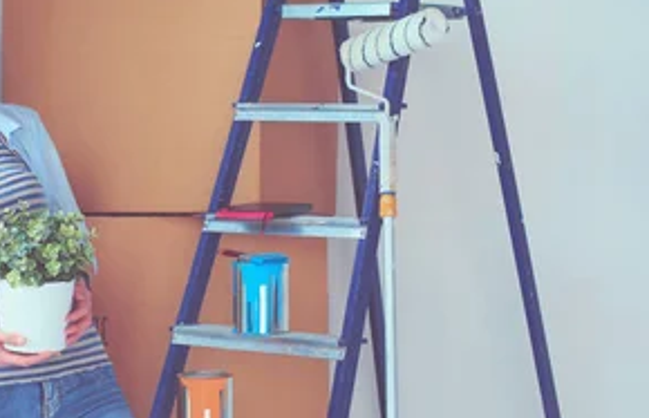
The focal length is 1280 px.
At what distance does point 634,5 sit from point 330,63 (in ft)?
1.94

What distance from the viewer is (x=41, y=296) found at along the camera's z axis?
5.85 ft

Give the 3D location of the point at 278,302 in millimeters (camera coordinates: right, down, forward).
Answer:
(-78, 158, 2158)

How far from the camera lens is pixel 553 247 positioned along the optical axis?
254cm

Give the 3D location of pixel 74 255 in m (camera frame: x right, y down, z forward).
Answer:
(-0.36, 0.07, 1.85)

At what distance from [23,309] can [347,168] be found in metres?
1.05

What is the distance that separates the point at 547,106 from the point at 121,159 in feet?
2.74

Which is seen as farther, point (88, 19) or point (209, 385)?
point (88, 19)

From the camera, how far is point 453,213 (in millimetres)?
2616

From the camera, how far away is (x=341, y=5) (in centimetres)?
219

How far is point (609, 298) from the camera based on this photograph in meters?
2.51

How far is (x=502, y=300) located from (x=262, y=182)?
1.88 feet

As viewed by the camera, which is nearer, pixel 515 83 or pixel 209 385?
pixel 209 385

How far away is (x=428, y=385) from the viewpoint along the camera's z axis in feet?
8.61

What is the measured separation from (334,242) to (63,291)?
935 millimetres

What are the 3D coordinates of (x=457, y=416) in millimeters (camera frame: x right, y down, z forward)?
(264, 417, 2613)

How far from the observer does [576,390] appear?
2532 millimetres

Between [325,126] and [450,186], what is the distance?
0.28 meters

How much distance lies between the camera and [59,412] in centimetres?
189

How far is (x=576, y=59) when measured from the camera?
8.25ft
